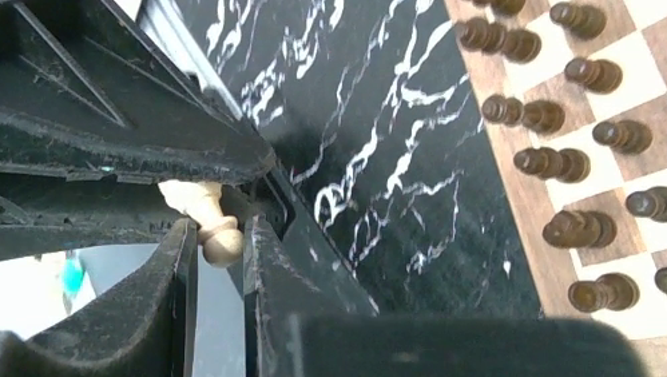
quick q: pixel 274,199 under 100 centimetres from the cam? Yep.
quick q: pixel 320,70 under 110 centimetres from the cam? Yep.
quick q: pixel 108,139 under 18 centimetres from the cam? Yep.
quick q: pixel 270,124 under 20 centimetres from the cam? Nope.
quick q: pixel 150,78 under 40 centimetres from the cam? Yep.
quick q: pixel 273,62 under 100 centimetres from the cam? Yep.
